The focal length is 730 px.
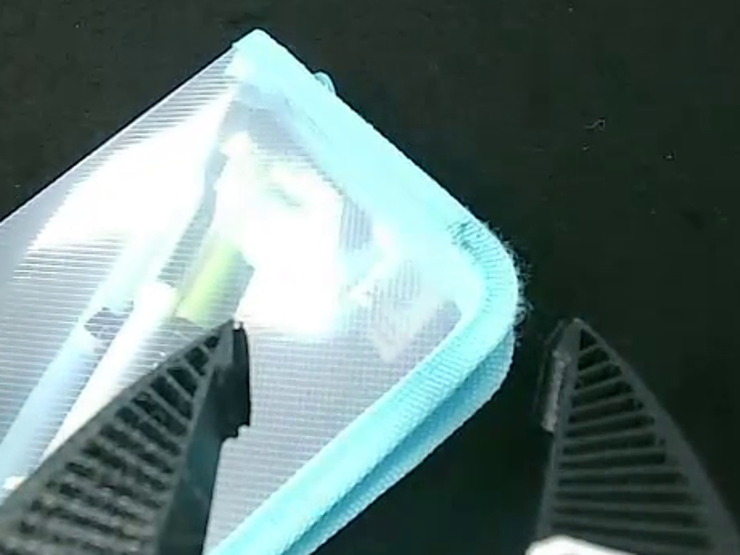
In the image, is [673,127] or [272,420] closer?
[272,420]

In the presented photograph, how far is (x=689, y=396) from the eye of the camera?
208 millimetres

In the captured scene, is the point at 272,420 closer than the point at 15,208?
Yes

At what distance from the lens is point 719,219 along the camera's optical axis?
0.231m

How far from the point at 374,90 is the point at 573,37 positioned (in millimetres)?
73

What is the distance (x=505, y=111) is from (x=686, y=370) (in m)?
0.100

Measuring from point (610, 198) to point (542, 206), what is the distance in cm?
2.1

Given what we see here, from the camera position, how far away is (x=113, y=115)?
262 millimetres

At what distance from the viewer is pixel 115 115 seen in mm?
262

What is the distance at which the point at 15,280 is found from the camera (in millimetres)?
210

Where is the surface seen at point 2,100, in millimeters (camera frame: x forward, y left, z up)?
(269, 141, 68)

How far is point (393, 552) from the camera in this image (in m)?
0.193

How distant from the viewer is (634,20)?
264mm

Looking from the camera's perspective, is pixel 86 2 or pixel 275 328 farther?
pixel 86 2

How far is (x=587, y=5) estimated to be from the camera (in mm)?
269

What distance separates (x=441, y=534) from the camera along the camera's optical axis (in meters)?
0.195

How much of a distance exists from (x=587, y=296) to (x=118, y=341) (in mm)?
136

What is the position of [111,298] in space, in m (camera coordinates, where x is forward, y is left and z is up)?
(0.203, 0.073, -0.006)

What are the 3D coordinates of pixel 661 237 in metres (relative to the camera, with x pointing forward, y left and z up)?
(0.229, -0.088, 0.012)

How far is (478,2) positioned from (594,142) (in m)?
0.073

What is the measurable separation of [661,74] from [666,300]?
83 millimetres
